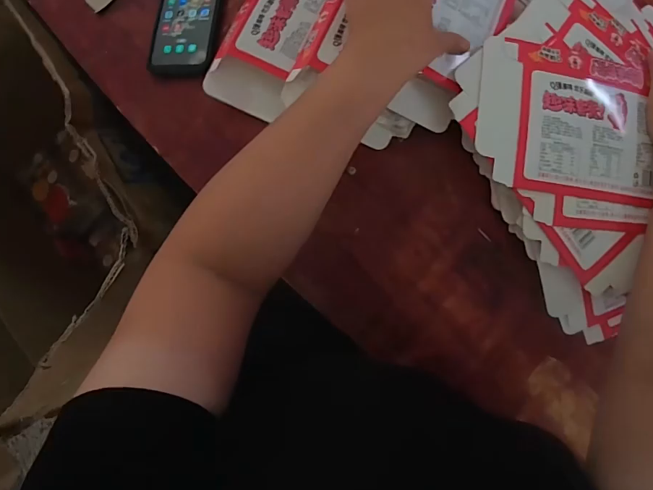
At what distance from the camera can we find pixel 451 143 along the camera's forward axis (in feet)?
1.39

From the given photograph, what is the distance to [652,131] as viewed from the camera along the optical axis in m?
0.34

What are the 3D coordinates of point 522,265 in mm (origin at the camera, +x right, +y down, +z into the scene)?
(200, 26, 426)

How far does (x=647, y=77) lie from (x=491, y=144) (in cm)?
19.7

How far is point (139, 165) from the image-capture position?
517 millimetres

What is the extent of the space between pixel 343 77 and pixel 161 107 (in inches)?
9.55

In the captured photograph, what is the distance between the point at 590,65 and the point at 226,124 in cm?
38.0

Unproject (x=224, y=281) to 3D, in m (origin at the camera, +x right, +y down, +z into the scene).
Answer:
(-0.069, 0.026, 0.300)

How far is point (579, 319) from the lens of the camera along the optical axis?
405 mm

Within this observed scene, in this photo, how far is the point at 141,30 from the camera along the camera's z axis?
45.1 centimetres

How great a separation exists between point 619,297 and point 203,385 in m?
0.41

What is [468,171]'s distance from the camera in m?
0.42

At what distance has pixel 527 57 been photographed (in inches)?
14.39

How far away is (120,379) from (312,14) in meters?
0.37

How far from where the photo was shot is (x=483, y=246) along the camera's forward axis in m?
0.43

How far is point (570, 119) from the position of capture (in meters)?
0.36

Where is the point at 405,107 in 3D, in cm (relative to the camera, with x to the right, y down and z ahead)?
(7.8, -13.3, 41.4)

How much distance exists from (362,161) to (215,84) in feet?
0.56
